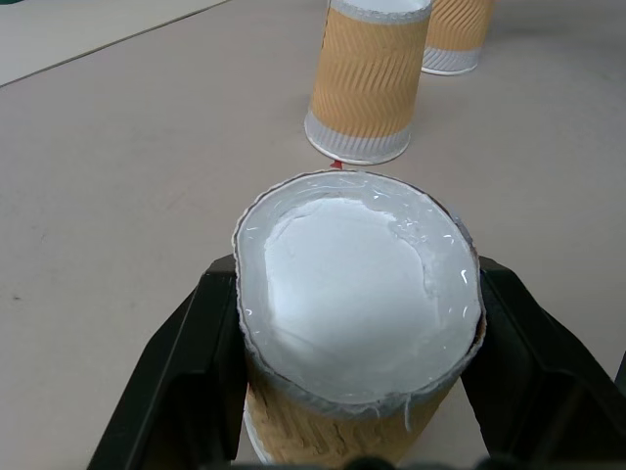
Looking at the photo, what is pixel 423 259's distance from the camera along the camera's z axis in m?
0.077

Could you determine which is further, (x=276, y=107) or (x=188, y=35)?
(x=188, y=35)

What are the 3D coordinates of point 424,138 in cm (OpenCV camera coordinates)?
(7.4, -6.5, 25.1)

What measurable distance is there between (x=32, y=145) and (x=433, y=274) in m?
0.255

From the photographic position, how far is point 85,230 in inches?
7.55

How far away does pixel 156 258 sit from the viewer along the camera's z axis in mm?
183

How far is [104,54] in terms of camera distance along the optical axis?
29.8 cm

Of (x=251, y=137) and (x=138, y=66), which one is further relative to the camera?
(x=138, y=66)

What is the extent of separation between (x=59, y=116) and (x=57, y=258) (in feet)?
0.394

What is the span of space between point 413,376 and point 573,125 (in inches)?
11.13

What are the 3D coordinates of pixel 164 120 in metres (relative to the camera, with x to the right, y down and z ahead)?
(-0.096, -0.076, 0.250)

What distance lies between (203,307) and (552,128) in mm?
284

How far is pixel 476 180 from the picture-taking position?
228mm

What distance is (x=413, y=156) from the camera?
239 mm

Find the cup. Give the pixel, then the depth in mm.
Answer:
(358, 293), 73 mm

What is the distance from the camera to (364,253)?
0.078m

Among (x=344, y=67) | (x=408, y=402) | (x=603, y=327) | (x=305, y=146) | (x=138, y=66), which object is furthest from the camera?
(x=138, y=66)

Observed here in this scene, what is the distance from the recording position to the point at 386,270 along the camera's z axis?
76 millimetres
